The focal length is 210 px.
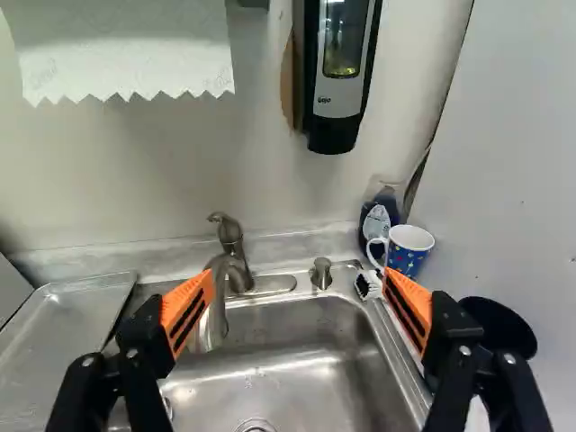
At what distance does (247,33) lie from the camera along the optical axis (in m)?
0.338

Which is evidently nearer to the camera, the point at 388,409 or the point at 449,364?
the point at 449,364

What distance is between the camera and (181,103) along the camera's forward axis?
0.381 m

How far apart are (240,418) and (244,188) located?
527 mm

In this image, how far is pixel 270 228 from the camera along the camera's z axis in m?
0.565

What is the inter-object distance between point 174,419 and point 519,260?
0.725 m

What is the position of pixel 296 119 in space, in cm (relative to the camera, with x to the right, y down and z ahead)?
(-0.1, -20.1, 40.8)

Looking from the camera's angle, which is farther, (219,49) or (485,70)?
(485,70)

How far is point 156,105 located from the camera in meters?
0.376

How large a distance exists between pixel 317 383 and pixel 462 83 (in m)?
0.695

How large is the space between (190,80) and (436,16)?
0.423m

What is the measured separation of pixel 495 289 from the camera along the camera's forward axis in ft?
1.069

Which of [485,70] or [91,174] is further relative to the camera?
[91,174]

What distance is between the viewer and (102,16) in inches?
6.99

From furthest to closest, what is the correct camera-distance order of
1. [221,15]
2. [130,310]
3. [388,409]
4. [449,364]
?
[130,310] > [388,409] > [221,15] > [449,364]

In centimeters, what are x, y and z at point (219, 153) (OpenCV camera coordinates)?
(-16.0, -14.7, 44.1)

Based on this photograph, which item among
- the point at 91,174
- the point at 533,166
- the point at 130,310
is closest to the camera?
the point at 533,166

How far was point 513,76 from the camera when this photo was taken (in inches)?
10.78

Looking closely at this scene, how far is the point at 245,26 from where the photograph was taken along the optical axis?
1.090 ft

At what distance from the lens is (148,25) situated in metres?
0.188

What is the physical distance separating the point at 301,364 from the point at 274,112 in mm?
601

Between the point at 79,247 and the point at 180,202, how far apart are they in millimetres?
275

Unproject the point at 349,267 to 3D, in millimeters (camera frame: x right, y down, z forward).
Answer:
(142, 116, 577)
